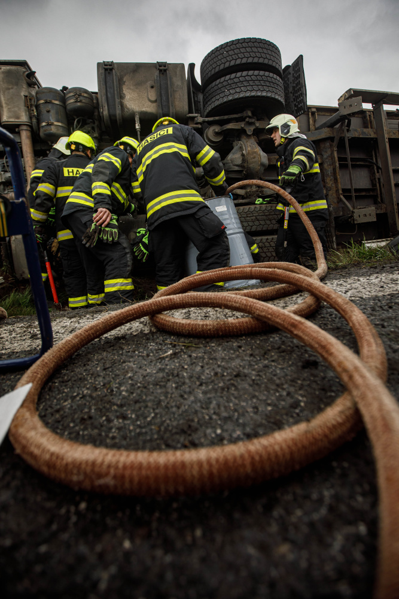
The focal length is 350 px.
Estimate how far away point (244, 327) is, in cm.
162.4
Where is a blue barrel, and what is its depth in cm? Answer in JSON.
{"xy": [232, 236], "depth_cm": 312.3}
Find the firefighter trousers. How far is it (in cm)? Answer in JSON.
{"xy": [104, 265], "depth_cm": 316.4}
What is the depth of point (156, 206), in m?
2.81
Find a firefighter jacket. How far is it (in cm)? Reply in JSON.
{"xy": [173, 172], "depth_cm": 279.5}
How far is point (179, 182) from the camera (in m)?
2.77
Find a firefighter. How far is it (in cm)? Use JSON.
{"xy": [59, 195], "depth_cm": 344.4}
